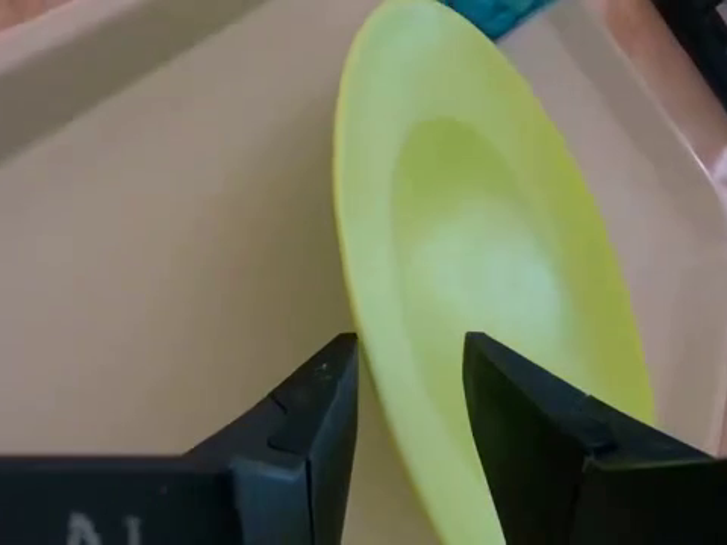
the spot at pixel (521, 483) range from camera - 75 mm
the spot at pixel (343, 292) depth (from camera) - 194 mm
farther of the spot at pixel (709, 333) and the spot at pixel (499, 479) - The spot at pixel (709, 333)
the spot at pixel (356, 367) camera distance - 93 mm
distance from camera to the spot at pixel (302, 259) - 188 mm
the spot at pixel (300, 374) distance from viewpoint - 84 mm
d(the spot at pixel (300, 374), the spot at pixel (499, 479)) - 39 mm
